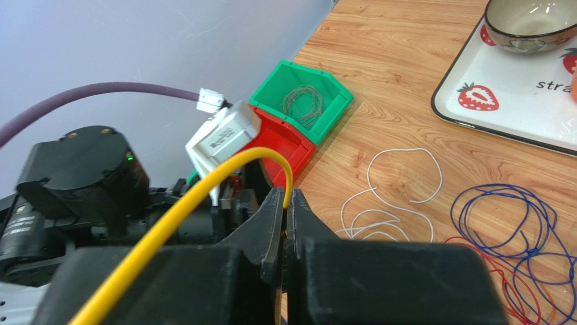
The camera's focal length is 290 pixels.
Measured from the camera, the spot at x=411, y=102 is fifty-two centimetres away.
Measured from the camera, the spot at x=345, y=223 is forty-eight centimetres away.
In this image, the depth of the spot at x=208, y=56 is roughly sixty-six centimetres.
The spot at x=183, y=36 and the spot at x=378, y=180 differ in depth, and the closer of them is the spot at x=378, y=180.
